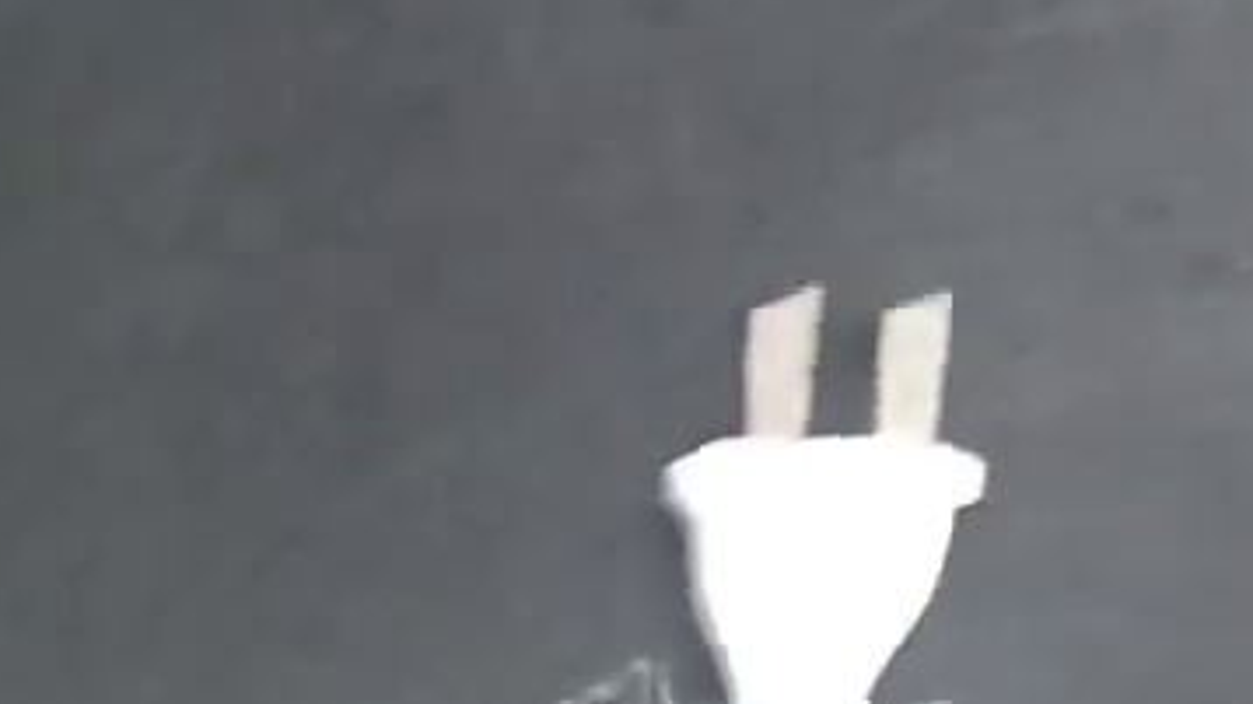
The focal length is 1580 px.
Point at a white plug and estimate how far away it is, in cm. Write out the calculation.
Location: (813, 534)
Edge pixels: (695, 593), (946, 545)
Size in pixels = √((946 - 695)² + (593 - 545)²) = 256 px
Real size ≈ 2.5 cm
Distance = focal length · real size / size in pixels = 1580 · 2.5 / 256 = 15.4 cm
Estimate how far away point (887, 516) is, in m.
0.150
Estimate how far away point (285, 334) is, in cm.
14.0
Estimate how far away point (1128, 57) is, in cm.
15.2
